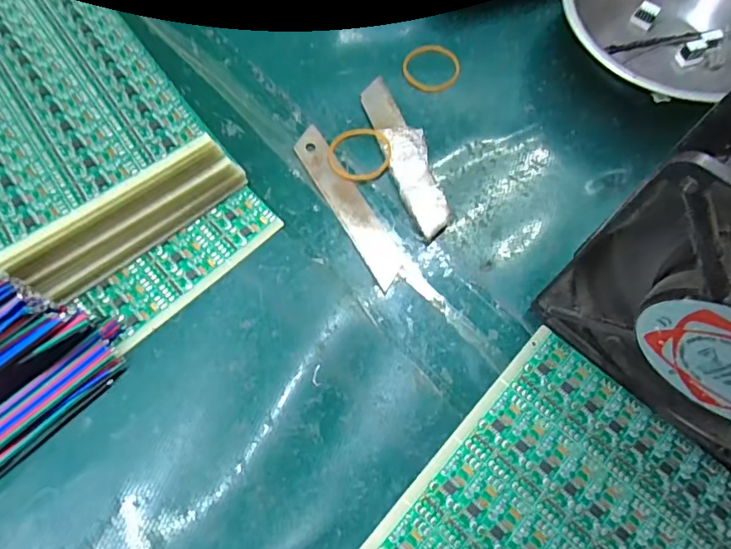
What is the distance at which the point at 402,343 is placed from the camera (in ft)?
0.739

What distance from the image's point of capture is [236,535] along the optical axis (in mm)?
194

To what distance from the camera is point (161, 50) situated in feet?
0.940

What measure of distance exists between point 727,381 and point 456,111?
182 millimetres

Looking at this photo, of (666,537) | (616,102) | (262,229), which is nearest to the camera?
(666,537)

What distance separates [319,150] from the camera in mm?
263

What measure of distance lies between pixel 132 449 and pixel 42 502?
3.8 centimetres

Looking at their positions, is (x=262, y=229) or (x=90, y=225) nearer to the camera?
(x=90, y=225)

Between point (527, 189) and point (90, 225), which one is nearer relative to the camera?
point (90, 225)

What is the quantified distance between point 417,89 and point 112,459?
0.238 m

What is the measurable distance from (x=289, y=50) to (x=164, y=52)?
72 mm

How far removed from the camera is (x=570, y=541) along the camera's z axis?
0.194 m

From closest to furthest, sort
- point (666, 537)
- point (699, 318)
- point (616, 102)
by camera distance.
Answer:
point (699, 318) → point (666, 537) → point (616, 102)

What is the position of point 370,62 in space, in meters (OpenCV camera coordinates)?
(0.003, -0.122, 0.287)

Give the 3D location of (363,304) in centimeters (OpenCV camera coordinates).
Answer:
(-0.1, 1.4, 23.1)

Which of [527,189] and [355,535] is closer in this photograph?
[355,535]

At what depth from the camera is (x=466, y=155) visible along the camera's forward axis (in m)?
0.265

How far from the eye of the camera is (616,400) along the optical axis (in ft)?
0.696

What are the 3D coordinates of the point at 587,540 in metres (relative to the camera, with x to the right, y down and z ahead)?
(0.087, 0.104, 0.194)

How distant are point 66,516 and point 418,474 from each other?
0.468ft

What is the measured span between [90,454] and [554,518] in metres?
0.191

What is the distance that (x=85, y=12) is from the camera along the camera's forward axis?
0.820ft

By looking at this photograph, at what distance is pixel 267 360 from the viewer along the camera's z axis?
0.221 meters
